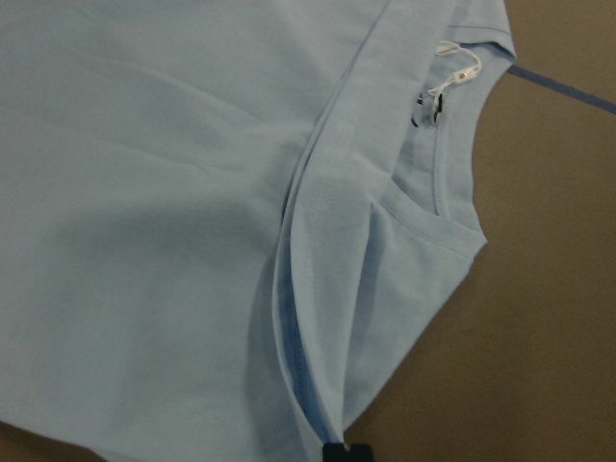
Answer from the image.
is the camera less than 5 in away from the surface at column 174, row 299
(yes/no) No
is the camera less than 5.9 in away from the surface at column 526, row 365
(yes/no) No
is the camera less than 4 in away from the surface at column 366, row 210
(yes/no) No
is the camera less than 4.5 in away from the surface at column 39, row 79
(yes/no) No
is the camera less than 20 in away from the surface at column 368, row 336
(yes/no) Yes
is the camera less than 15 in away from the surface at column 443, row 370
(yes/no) Yes
